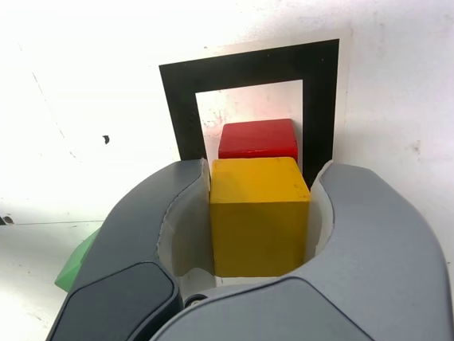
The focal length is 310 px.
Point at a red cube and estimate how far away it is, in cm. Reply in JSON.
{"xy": [258, 141], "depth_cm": 16.6}
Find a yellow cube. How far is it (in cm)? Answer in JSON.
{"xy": [258, 216], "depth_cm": 11.7}
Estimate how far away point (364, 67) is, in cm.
16.5
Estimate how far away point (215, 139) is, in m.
0.199
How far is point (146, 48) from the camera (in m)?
0.173
